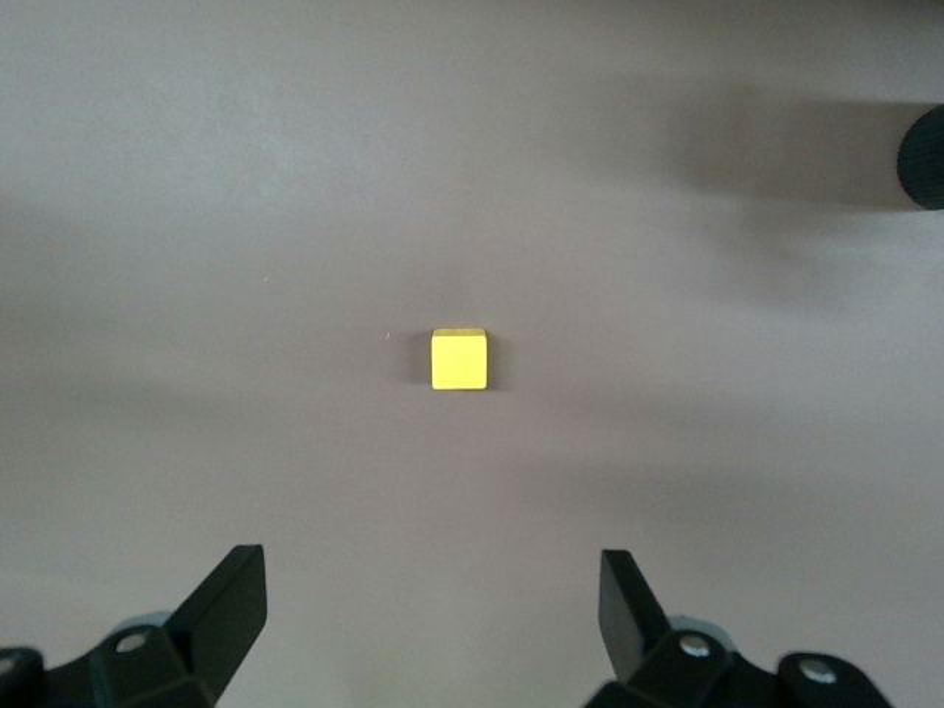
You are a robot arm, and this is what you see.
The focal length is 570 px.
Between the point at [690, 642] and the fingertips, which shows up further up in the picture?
the fingertips

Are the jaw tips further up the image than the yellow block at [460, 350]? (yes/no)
no

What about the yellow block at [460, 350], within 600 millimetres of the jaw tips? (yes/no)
yes

